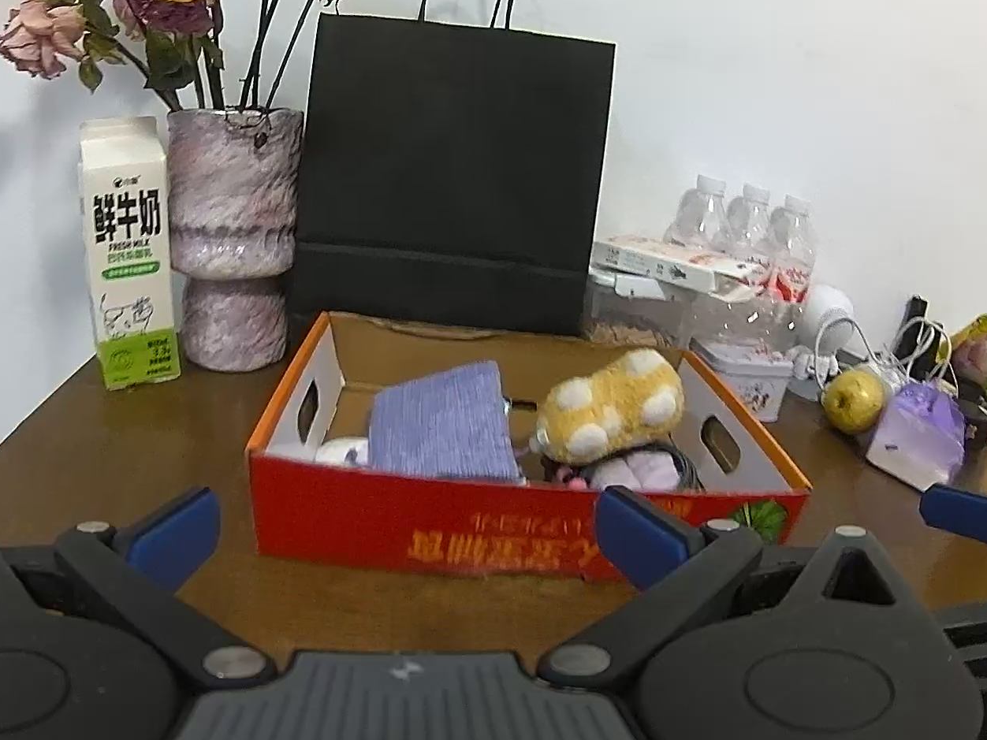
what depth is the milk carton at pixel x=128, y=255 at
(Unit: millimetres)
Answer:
447 millimetres
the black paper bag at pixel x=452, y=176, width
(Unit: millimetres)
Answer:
253 millimetres
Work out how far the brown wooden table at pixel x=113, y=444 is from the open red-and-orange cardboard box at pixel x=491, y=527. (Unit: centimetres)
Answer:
28.9 centimetres
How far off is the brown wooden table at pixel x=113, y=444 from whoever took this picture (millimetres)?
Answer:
402 millimetres
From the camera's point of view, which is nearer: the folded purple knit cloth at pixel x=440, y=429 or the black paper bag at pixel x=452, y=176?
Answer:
The folded purple knit cloth
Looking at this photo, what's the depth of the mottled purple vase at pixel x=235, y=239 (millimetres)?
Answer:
477 millimetres
